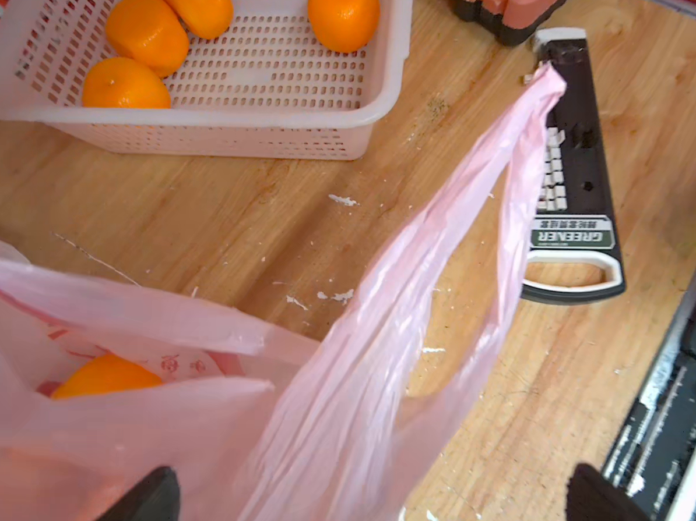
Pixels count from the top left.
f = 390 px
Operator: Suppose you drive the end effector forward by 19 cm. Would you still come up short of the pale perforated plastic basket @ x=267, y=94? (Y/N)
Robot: Y.
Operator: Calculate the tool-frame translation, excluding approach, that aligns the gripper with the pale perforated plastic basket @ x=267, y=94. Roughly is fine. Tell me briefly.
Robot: 11 cm left and 5 cm up in the gripper's frame.
